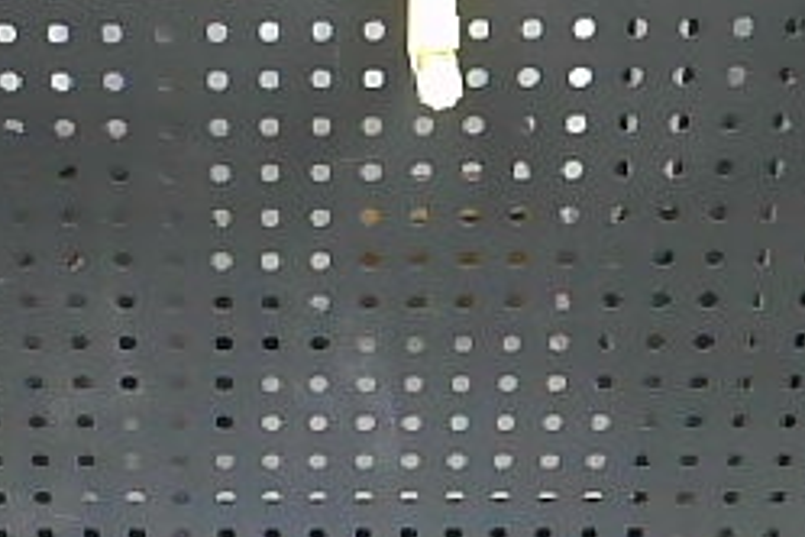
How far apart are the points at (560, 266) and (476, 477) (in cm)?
8.6
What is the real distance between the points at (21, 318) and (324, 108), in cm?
12.2
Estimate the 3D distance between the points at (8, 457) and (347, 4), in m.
0.197
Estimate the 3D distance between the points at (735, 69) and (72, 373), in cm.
23.3
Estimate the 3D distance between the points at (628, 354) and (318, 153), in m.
0.124
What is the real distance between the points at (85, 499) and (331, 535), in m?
0.087
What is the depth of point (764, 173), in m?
0.497
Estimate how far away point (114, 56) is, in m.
0.480
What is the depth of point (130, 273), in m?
0.512
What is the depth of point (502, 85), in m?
0.483
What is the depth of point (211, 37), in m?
0.478
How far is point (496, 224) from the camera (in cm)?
50.2
